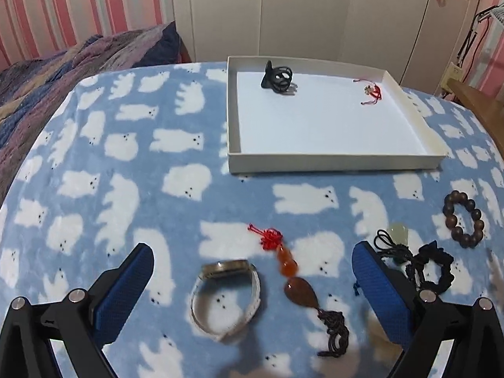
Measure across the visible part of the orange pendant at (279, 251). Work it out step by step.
True span: about 5.4 cm
Edge pixels: (263, 230), (296, 273)
Span in the image = sqrt((296 - 263)^2 + (273 - 230)^2) = 54 px
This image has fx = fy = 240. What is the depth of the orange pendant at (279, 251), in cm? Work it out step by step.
Distance = focal length * true span / span in the image = 240 * 5.4 / 54 = 24.0 cm
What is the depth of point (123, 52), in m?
0.960
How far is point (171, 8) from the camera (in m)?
1.309
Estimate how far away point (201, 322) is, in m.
0.190
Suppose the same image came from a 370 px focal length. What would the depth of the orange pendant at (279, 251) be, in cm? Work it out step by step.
Distance = focal length * true span / span in the image = 370 * 5.4 / 54 = 37.0 cm
